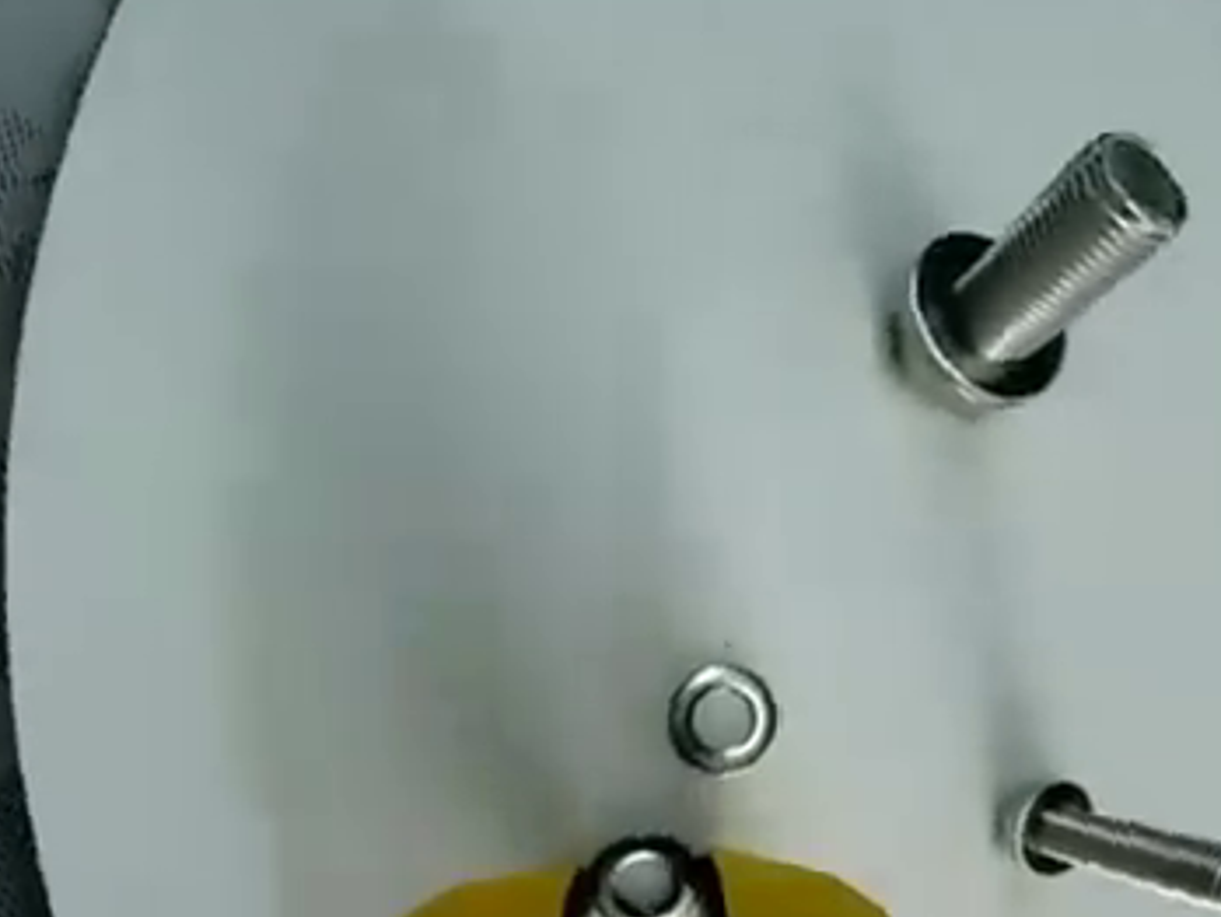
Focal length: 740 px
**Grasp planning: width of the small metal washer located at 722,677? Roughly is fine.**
2 centimeters.

